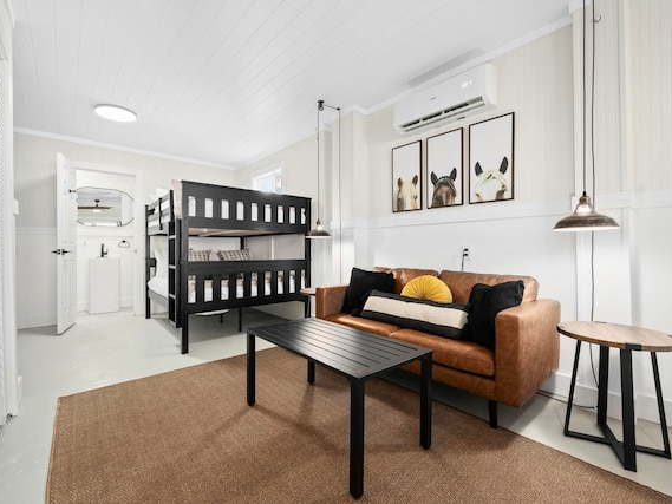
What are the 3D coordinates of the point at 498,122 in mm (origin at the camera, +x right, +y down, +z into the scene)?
(1271, -1014, 2479)

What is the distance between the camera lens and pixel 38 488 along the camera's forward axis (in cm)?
131

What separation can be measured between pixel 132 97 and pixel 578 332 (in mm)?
4096

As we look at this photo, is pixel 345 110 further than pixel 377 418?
Yes

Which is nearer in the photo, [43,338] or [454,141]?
[454,141]

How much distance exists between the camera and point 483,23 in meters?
2.16

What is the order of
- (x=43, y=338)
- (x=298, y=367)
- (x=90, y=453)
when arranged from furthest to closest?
(x=43, y=338) > (x=298, y=367) > (x=90, y=453)

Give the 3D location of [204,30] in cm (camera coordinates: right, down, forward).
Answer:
(-91, -154, 218)

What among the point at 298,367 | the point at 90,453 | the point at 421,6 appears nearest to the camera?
the point at 90,453

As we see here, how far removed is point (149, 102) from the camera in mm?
3265

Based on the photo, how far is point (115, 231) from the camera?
218 inches

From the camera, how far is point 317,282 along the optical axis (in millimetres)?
3973

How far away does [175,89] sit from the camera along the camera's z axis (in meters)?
3.00

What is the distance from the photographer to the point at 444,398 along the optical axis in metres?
2.10

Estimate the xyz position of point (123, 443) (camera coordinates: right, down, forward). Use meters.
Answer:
(-1.09, 0.98, 1.61)

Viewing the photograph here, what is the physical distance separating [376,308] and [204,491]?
157 centimetres

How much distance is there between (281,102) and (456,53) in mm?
1716

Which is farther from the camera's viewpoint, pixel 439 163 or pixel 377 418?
pixel 439 163

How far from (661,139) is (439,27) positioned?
4.93 ft

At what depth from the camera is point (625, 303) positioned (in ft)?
6.08

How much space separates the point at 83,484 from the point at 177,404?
0.69 m

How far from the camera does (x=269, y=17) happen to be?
208 centimetres

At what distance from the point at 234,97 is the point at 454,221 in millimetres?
2450
